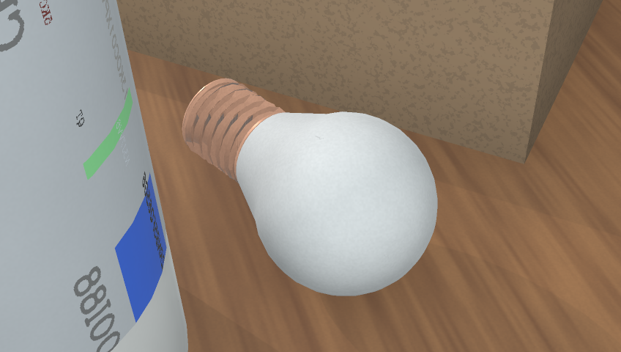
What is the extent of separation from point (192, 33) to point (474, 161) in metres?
0.112

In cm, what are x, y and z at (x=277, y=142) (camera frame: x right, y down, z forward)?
(-0.9, -0.9, 22.8)

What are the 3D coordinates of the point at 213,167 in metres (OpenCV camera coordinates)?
(-0.032, -0.003, 0.284)

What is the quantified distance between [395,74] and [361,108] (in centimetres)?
2.2

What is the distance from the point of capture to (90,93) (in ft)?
0.495

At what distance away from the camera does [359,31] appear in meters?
0.277

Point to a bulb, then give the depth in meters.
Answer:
(320,187), 0.211 meters

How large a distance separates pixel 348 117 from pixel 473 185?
6.7 cm

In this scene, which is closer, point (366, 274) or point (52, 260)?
point (52, 260)

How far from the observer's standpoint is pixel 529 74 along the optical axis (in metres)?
0.257

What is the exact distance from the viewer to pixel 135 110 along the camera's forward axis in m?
0.176

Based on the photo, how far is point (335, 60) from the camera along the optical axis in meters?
0.290

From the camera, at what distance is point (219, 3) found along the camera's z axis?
29.8cm

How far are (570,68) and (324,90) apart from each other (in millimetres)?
93

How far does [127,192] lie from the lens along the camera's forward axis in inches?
6.77

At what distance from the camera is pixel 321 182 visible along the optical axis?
211mm

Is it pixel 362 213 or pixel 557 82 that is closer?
pixel 362 213

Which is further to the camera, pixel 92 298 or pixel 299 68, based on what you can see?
pixel 299 68
